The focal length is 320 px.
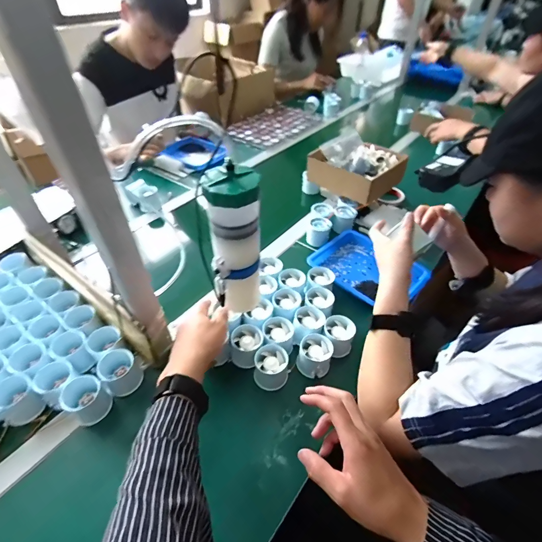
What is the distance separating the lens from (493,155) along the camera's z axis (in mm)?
375

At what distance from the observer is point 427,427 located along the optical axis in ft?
1.19

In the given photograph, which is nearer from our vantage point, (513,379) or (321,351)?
(513,379)

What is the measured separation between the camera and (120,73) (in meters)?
1.23

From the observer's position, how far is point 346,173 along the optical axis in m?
0.77

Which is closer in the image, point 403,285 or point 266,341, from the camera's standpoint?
point 403,285

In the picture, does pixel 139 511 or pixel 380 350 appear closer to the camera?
pixel 139 511

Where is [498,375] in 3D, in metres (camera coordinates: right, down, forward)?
(0.246, 0.113, 0.344)

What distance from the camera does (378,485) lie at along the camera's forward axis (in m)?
0.32

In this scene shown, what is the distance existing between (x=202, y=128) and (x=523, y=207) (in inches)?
43.76

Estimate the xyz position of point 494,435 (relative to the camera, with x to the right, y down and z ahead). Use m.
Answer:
(0.239, 0.176, 0.339)

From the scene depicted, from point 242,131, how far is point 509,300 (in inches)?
46.14

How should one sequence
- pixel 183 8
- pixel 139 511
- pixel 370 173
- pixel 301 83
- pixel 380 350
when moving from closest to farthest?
pixel 139 511, pixel 380 350, pixel 370 173, pixel 183 8, pixel 301 83

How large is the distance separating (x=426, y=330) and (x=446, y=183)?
42.0 centimetres

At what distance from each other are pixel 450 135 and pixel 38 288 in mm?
1247

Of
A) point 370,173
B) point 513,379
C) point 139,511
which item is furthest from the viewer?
point 370,173

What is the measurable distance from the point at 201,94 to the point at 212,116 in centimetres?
10.1

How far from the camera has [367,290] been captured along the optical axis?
0.67m

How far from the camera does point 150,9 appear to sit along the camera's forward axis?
39.30 inches

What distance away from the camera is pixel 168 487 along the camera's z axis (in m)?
0.26

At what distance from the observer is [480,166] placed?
1.330 feet

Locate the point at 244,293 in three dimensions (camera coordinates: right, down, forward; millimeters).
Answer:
(-34, 30, 413)

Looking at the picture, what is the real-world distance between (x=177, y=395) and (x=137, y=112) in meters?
1.34
